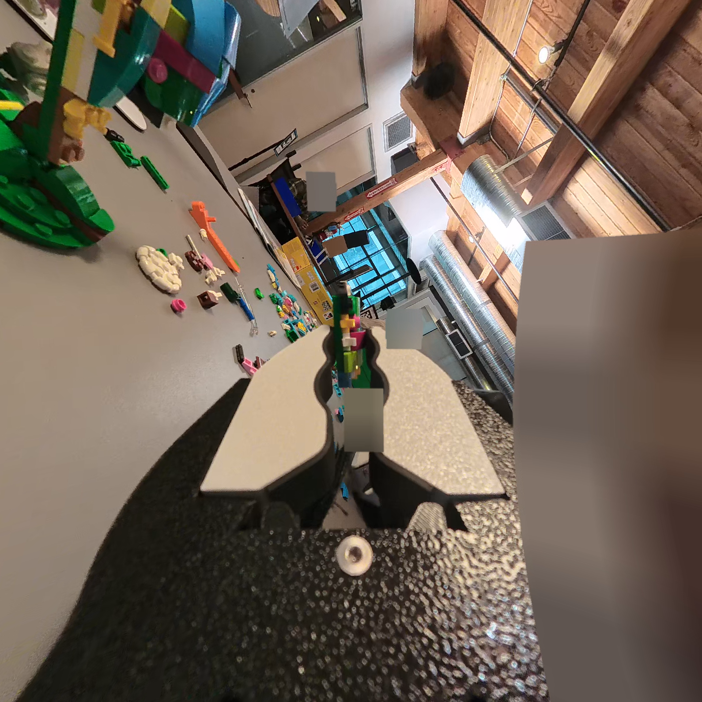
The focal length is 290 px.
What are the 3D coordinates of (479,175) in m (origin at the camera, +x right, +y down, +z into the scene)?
(1.309, -1.780, 2.991)

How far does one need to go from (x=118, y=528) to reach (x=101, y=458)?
0.05 meters

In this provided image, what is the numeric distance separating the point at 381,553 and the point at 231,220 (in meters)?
0.47

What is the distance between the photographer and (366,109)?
414.2 centimetres

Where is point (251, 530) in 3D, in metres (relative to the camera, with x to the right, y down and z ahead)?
(-0.021, 0.037, 0.062)

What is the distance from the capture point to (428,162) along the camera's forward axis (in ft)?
12.70

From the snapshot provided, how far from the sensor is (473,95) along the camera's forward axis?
10.515 ft

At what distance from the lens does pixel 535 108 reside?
2.89 metres

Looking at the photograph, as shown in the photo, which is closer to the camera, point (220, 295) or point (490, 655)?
point (490, 655)

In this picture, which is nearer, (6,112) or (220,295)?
(6,112)

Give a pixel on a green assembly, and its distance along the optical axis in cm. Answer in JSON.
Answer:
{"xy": [347, 335], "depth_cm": 12.8}

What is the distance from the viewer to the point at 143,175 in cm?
21.8

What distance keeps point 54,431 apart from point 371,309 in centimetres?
331.6

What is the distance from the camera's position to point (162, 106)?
0.408 feet

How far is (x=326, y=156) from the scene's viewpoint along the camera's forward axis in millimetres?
4548

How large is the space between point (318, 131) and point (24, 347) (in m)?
5.12

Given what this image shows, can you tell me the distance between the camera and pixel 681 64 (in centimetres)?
192.4

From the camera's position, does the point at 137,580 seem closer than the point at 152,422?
Yes
